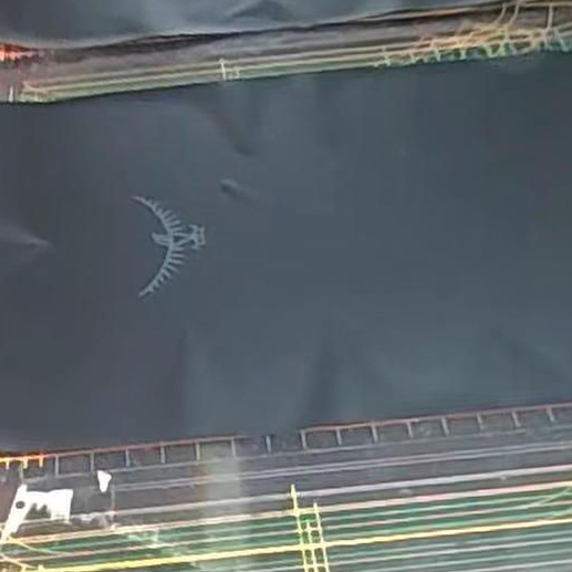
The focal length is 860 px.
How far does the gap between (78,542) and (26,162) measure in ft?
1.015

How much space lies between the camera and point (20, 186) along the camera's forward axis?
2.005 feet

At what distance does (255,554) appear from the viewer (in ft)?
1.414

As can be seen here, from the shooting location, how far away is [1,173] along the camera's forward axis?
616mm

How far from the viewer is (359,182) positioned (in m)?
0.637

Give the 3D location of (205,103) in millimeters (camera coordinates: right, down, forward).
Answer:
(-65, -139, 682)

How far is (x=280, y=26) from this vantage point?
74.9 cm

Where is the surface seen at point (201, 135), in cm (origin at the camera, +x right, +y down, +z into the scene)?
(-6.4, -10.9, 64.8)

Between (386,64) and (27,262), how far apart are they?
33.6 centimetres

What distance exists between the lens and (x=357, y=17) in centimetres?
75.2

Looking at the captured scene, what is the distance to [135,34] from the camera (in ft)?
2.402

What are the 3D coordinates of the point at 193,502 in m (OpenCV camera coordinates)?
(-0.051, 0.118, 0.450)

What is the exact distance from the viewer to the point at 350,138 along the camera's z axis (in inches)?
25.85

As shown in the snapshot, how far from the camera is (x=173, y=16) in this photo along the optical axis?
29.41 inches

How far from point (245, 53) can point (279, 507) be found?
412mm
